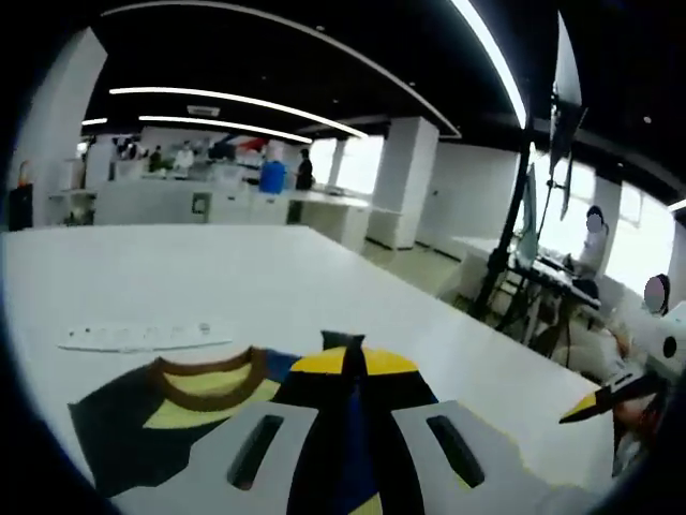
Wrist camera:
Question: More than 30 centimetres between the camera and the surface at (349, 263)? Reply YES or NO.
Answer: YES

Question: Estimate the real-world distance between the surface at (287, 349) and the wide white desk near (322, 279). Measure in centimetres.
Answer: 24.3 centimetres

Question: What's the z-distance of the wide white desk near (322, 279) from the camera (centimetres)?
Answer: 49.9 centimetres

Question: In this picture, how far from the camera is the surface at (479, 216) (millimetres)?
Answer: 3993 millimetres

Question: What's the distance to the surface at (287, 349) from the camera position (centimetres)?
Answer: 26.5 centimetres

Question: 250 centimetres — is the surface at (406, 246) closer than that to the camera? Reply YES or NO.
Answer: NO

